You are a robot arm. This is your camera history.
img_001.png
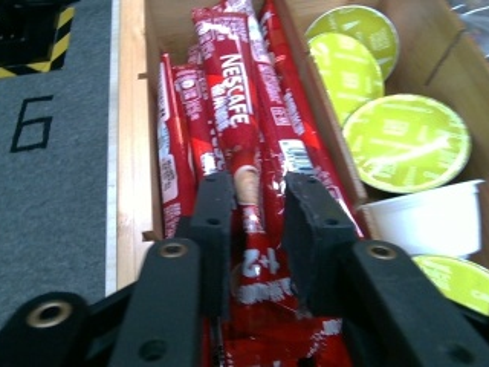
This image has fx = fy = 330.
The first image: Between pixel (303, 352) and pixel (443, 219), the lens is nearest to pixel (303, 352).
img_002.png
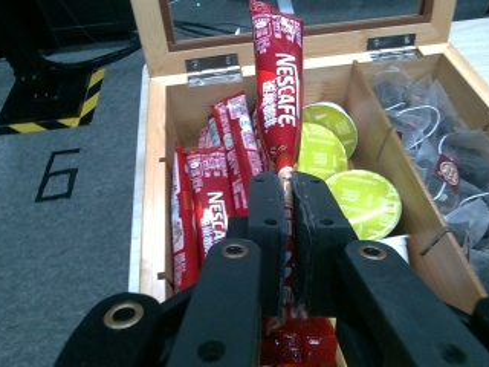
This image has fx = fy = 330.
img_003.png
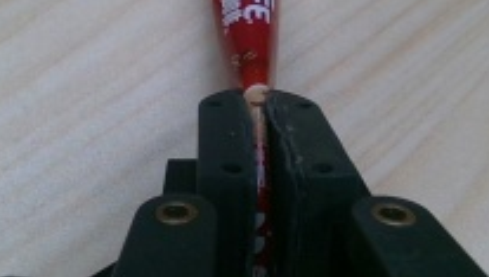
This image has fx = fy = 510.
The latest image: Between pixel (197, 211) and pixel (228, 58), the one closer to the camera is pixel (197, 211).
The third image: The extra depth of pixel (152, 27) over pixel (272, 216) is 4.3 centimeters.
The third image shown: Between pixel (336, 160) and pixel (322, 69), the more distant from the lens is pixel (322, 69).
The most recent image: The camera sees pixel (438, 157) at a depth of 13.2 centimeters.
